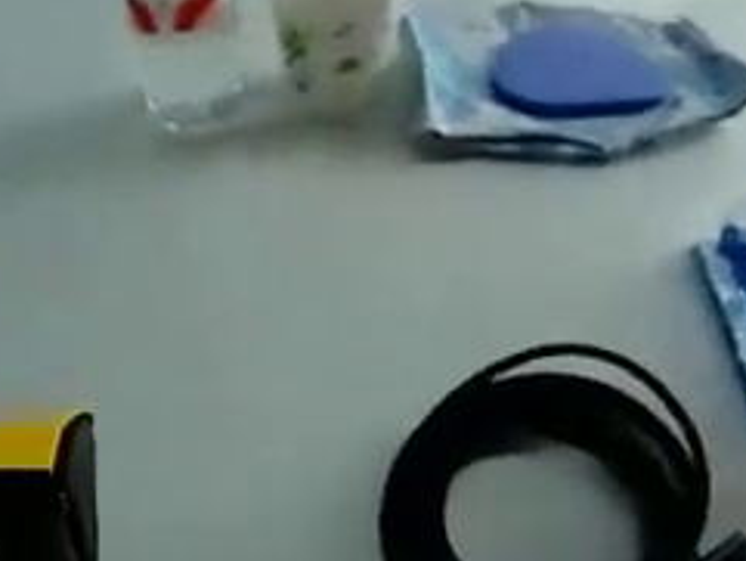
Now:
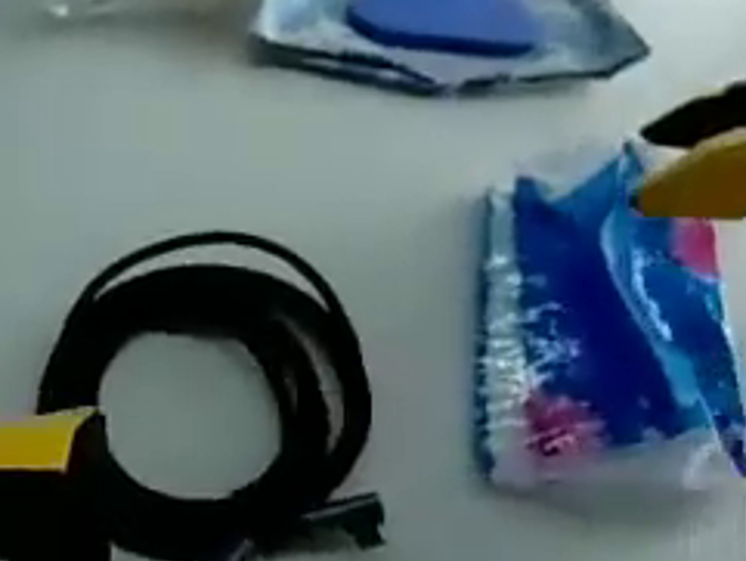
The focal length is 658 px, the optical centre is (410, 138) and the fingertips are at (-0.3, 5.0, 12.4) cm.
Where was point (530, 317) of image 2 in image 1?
out of view
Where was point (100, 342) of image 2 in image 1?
[433, 479]
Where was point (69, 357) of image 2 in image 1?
[402, 501]
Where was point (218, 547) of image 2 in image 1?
out of view
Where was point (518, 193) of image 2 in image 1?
[726, 242]
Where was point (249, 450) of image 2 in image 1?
[613, 554]
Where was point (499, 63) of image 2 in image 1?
[646, 119]
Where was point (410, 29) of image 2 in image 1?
[561, 98]
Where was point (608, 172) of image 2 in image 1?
out of view
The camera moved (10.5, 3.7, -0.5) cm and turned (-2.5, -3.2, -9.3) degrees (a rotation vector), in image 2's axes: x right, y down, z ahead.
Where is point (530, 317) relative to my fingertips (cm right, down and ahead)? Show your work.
In image 1: out of view, so can't triangulate
Depth by eye ≈ 23.5 cm
Right of the camera ≈ 4.5 cm
Down from the camera ≈ 6.6 cm
Offset = (right, down, depth) − fingertips = (4.5, 6.6, 23.5) − (-0.3, 5.0, 12.4) = (4.8, 1.6, 11.1) cm
Between the fingers? no
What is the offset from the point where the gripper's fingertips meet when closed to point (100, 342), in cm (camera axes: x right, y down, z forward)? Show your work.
In image 1: (433, 479)
Lens distortion: too large to triangulate
Depth by eye ≈ 20.0 cm
Right of the camera ≈ -10.6 cm
Down from the camera ≈ 7.0 cm
Offset = (right, down, depth) − fingertips = (-10.6, 7.0, 20.0) − (-0.3, 5.0, 12.4) = (-10.3, 2.0, 7.6) cm
Between the fingers? no
